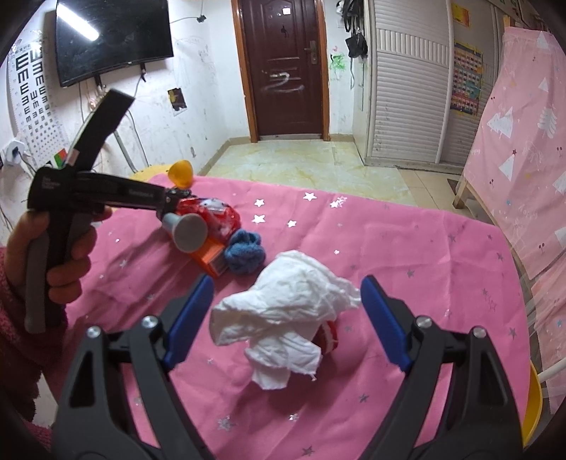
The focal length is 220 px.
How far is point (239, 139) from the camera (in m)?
2.421
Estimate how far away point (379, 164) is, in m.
1.798
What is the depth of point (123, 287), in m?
0.176
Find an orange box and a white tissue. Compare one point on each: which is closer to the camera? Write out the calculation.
Orange box: at (211, 259), depth ≈ 17.4 cm
White tissue: at (295, 294), depth ≈ 11.0 cm
Compare the depths: 11.0 < 17.4
Answer: white tissue
